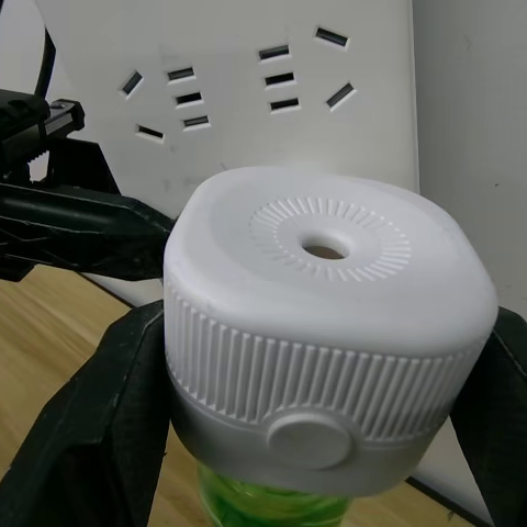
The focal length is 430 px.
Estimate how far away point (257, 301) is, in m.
0.061
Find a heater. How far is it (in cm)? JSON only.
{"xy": [327, 331], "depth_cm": 5.9}
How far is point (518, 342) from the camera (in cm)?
7.2
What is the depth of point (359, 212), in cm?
9.1
